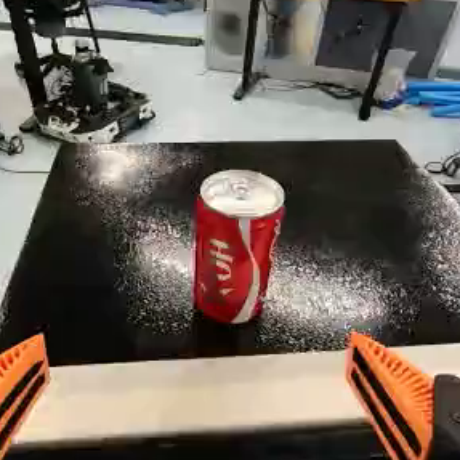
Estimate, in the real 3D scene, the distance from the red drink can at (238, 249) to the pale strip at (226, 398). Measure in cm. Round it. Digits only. 10
